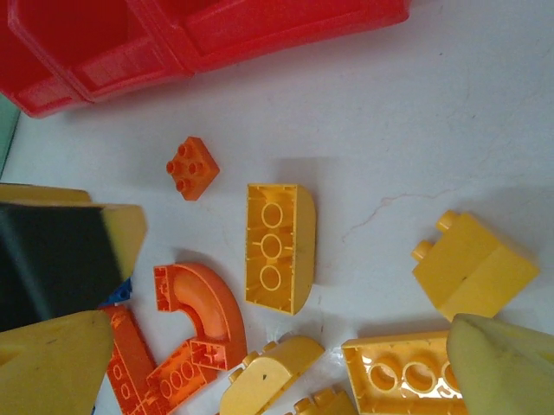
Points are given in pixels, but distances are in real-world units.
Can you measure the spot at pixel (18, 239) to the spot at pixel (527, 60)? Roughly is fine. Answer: Looks like 20 cm.
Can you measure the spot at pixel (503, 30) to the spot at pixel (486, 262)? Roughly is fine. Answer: Looks like 9 cm.
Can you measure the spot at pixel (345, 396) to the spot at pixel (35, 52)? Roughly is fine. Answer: Looks like 30 cm.
